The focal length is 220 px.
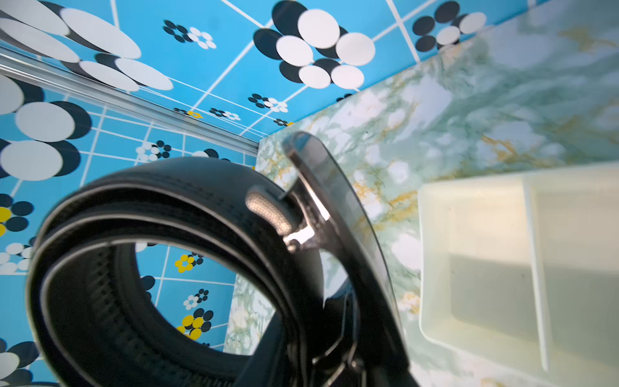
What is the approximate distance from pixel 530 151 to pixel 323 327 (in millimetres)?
242

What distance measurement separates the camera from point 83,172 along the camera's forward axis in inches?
19.24

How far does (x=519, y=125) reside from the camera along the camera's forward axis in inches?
8.27

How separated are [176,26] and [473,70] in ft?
1.34

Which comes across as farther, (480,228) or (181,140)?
(181,140)

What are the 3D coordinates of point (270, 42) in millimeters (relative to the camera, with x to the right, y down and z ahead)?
(-77, -206, 326)

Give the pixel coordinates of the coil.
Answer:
(167,200)

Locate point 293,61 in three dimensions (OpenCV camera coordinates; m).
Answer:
(-0.045, -0.195, 0.354)

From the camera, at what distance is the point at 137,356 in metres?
0.11

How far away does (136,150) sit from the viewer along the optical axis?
544mm

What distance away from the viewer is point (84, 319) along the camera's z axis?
0.10 meters

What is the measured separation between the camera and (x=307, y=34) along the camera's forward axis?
305mm

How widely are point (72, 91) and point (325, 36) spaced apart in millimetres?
579

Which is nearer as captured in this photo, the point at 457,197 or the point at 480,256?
the point at 480,256

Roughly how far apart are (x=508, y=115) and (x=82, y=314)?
0.34m

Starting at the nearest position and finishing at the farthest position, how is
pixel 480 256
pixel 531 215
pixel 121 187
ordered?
pixel 121 187 < pixel 531 215 < pixel 480 256

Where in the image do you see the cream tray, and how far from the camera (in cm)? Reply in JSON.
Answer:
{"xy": [486, 251], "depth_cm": 20.7}

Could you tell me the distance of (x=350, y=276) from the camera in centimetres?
6.1

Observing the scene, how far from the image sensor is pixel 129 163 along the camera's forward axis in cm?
53.7
